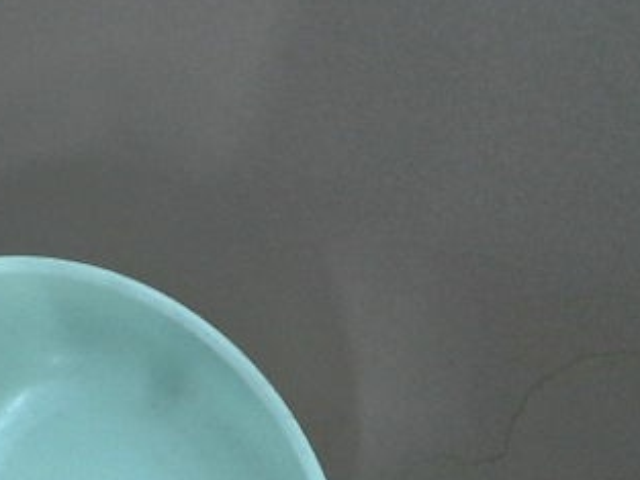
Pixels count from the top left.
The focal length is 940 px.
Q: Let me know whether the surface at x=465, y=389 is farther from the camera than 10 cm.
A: yes
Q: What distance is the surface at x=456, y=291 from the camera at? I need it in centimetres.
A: 23.7 cm
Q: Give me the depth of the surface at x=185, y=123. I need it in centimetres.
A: 24.1 cm
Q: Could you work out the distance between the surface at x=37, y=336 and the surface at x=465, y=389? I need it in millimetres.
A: 103 mm
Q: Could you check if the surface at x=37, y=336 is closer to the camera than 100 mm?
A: no
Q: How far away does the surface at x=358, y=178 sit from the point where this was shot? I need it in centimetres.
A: 23.8 cm
